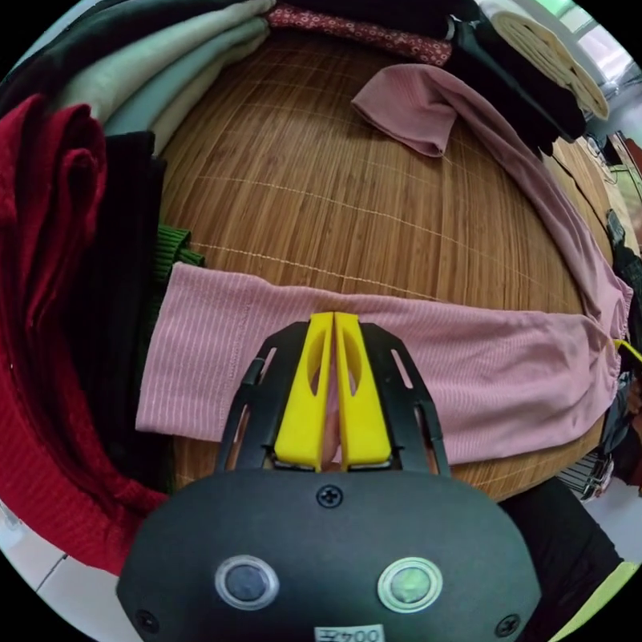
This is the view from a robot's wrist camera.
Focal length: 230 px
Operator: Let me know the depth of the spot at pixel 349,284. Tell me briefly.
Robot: The camera is separated from the spot at pixel 349,284 by 219 millimetres.
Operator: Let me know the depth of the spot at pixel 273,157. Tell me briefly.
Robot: The camera is separated from the spot at pixel 273,157 by 215 millimetres.
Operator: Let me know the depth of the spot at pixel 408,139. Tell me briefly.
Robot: The camera is separated from the spot at pixel 408,139 by 232 millimetres.
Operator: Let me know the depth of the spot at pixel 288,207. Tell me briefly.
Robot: The camera is separated from the spot at pixel 288,207 by 215 millimetres.
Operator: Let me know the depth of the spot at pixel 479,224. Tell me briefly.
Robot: The camera is separated from the spot at pixel 479,224 by 249 millimetres.
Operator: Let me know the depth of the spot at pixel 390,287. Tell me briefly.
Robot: The camera is separated from the spot at pixel 390,287 by 225 millimetres.
